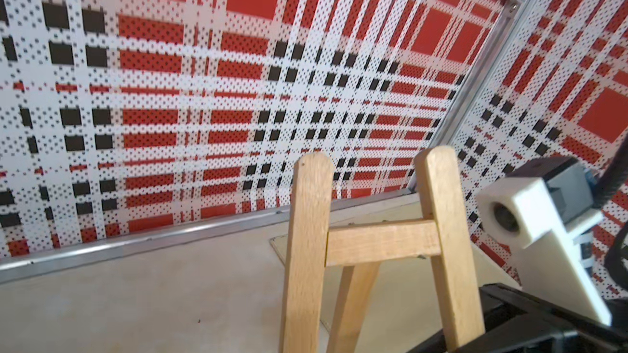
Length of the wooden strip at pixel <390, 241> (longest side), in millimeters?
It comes to about 59 mm.
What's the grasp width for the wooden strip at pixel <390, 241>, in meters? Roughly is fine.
That'd be about 0.02 m.
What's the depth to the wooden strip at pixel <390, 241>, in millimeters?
Looks like 167 mm.
